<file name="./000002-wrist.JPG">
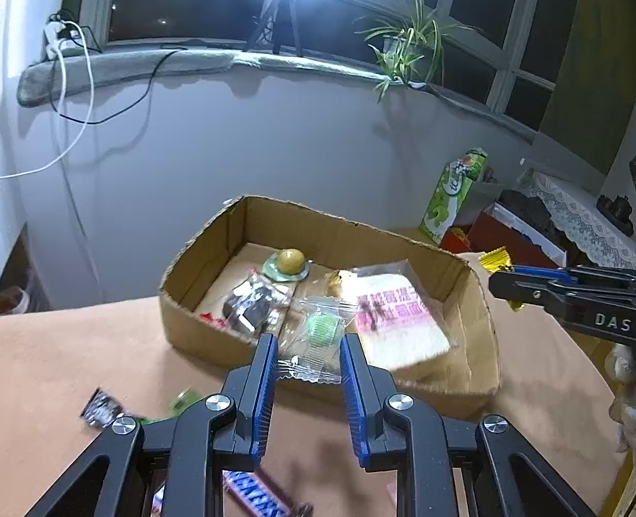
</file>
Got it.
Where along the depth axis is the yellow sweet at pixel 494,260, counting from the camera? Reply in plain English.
203 millimetres.
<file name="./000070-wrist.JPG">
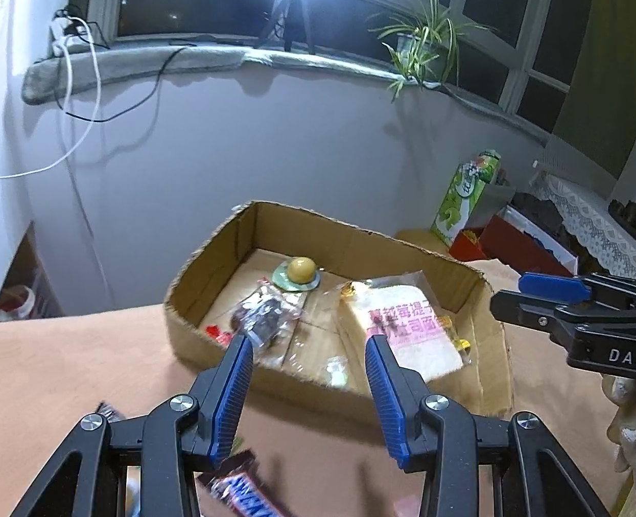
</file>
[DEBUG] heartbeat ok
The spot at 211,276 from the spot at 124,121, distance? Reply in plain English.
Estimated: 419 millimetres.
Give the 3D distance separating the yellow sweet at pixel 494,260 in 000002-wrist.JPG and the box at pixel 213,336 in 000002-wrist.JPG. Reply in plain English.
Roughly 203 millimetres in a straight line.
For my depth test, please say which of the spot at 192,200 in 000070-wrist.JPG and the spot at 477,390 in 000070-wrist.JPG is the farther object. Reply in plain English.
The spot at 192,200 in 000070-wrist.JPG is farther.
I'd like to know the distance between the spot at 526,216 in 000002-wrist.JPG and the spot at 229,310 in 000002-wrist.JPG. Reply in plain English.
They're about 1047 millimetres apart.
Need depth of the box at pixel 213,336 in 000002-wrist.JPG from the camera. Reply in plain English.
It's about 191 millimetres away.
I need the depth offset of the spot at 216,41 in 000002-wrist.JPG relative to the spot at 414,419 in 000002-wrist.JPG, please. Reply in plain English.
Around 956 millimetres deeper.
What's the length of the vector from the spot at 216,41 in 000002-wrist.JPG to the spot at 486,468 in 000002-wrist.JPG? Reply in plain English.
Around 1432 millimetres, point to point.
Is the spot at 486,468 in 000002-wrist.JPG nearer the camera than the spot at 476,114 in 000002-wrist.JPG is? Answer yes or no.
Yes.
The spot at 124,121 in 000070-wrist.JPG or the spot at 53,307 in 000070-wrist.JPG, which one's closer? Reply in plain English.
The nearer one is the spot at 124,121 in 000070-wrist.JPG.
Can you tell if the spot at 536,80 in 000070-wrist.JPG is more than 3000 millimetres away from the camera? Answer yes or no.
No.
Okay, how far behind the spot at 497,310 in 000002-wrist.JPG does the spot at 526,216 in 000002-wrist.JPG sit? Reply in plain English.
541 millimetres, approximately.
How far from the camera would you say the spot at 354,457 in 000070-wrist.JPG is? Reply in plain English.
Around 195 millimetres.
